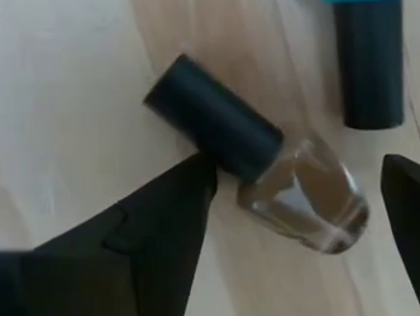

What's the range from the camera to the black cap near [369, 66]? Roughly 9.3 centimetres.
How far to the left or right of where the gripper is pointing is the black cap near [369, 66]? 1.5 centimetres to the right.
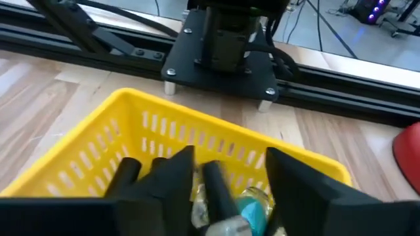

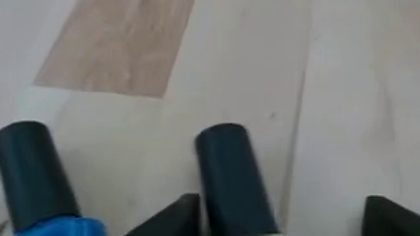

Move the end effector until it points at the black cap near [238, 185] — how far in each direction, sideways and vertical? 1.2 centimetres to the left, then 1.3 centimetres up.
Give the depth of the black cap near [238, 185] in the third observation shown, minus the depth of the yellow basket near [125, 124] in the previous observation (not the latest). -5.2 centimetres.
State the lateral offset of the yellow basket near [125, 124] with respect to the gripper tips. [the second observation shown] 7.0 centimetres to the left.
